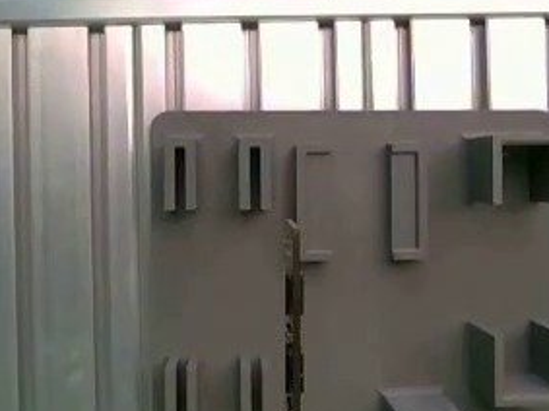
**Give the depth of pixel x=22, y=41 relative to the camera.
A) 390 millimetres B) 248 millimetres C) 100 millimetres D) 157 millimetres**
A

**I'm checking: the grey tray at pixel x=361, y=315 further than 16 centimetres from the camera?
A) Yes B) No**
A

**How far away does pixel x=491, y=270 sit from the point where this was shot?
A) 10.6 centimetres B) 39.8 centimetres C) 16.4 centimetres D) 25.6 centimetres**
B

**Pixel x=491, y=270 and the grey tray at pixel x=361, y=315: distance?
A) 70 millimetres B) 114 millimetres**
A

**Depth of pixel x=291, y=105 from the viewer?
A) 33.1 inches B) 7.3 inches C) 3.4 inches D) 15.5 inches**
D

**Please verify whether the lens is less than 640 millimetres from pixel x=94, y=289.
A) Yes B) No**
A

